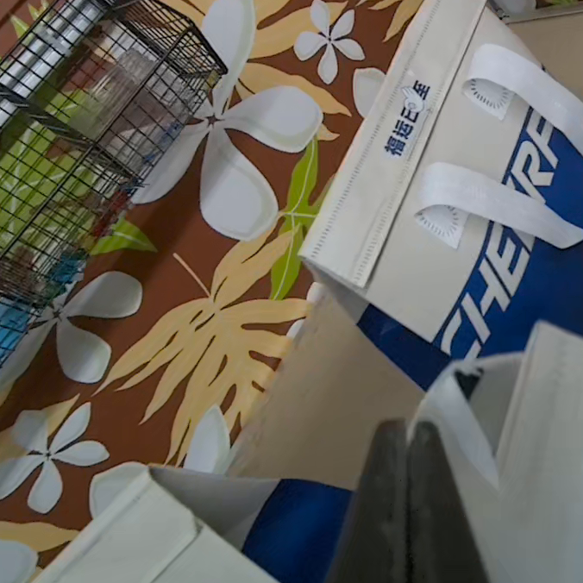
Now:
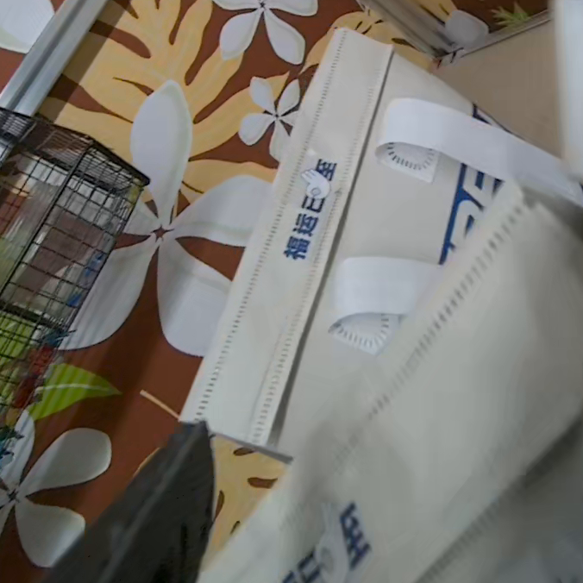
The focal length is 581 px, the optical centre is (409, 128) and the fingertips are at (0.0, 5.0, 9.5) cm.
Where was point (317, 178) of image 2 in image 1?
[414, 95]
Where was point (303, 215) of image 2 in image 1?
[401, 121]
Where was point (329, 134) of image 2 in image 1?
[427, 61]
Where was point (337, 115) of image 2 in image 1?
[435, 46]
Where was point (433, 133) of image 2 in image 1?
[513, 78]
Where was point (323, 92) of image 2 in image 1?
[426, 24]
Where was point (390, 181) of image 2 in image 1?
[470, 111]
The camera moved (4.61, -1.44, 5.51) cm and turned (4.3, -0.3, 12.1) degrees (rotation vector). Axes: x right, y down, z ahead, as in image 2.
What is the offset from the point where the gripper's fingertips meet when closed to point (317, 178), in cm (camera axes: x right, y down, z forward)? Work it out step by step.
Same point in image 1: (414, 95)
Lens distortion: small
With the camera's turn undone = (414, 95) rotated by (-4.3, 0.3, -12.1) degrees = (415, 138)
Disparity in x = 415 - 317 = 98 px
Pixels from centre = 415 - 409 = 6 px
Depth = (focal length * move right - pixels from centre * move ahead) / disparity = (581 * 4.61 - 6 * 5.51) / 98 = (2678.41 - 33.06) / 98 = 2645.35 / 98 = 27.0 cm
Right of the camera = (x - centre x) * depth / focal length = (317 - 409) * 27.0 / 581 = -4.3 cm
Down from the camera = (y - centre y) * depth / focal length = (178 - 128) * 27.0 / 581 = 2.3 cm
From the fingertips = (right, down, depth) - fingertips = (-4.3, 2.3, 27.0) - (0.0, 5.0, 9.5) = (-4.3, -2.7, 17.5) cm
Between the fingers? no
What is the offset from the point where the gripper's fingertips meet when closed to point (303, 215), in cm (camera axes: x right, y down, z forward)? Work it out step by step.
Same point in image 1: (401, 121)
Lens distortion: small
With the camera's turn undone = (401, 121) rotated by (-4.3, 0.3, -12.1) degrees = (407, 166)
Disparity in x = 407 - 303 = 104 px
Pixels from centre = 407 - 409 = -2 px
Depth = (focal length * move right - pixels from centre * move ahead) / disparity = (581 * 4.61 - (-2) * 5.51) / 104 = (2678.41 - (-11.02)) / 104 = 2689.43 / 104 = 25.9 cm
Right of the camera ~ -4.8 cm
Down from the camera ~ 3.6 cm
From the fingertips = (right, down, depth) - fingertips = (-4.8, 3.6, 25.9) - (0.0, 5.0, 9.5) = (-4.8, -1.4, 16.4) cm
Between the fingers? no
